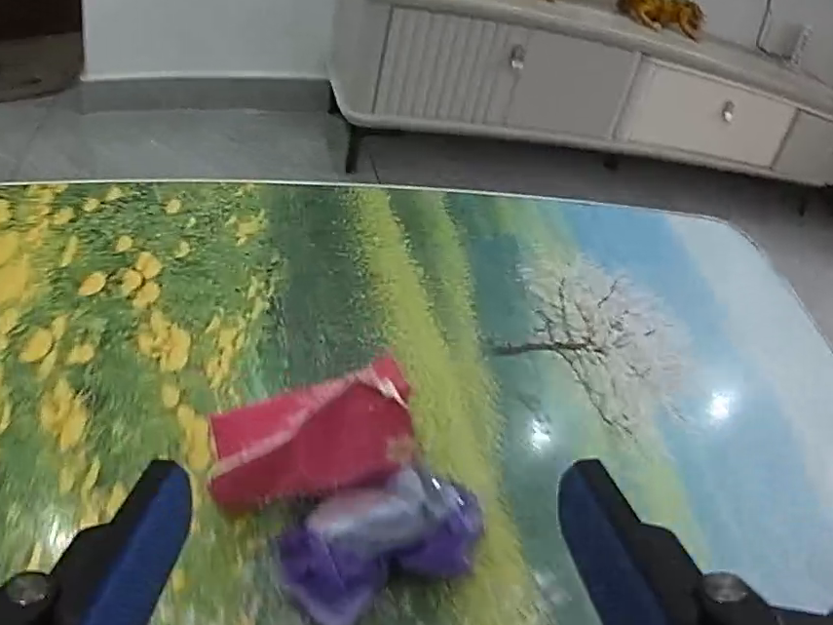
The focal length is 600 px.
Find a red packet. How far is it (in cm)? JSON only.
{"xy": [338, 434], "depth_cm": 18.2}
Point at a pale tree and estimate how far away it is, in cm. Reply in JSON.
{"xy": [592, 320], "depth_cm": 29.4}
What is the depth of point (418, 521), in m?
0.171
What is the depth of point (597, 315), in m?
0.297
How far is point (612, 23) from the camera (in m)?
1.149
